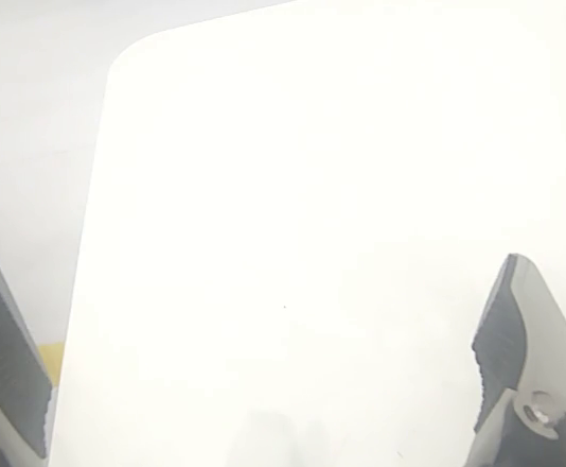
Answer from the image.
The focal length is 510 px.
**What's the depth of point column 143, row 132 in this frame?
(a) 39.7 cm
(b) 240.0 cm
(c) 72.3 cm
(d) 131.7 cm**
(a) 39.7 cm

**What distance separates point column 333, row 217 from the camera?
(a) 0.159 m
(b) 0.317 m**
(b) 0.317 m

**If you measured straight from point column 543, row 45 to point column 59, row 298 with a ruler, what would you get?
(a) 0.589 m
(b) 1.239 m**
(b) 1.239 m

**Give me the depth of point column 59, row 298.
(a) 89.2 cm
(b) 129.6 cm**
(b) 129.6 cm

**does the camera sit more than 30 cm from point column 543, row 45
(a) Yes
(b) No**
(a) Yes

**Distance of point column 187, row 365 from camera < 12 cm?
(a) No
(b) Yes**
(a) No

